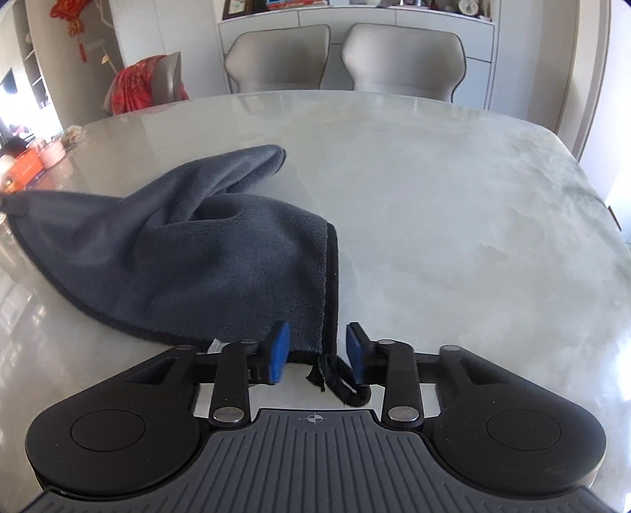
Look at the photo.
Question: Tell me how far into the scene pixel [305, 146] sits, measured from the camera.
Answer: Roughly 0.377m from the viewpoint.

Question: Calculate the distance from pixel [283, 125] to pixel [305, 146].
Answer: It's about 0.092m.

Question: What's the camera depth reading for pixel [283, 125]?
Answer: Close to 0.435m.

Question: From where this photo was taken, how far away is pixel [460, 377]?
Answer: The camera is 0.070m from pixel [460, 377].

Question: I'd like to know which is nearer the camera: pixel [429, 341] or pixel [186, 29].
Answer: Pixel [429, 341] sits closer.

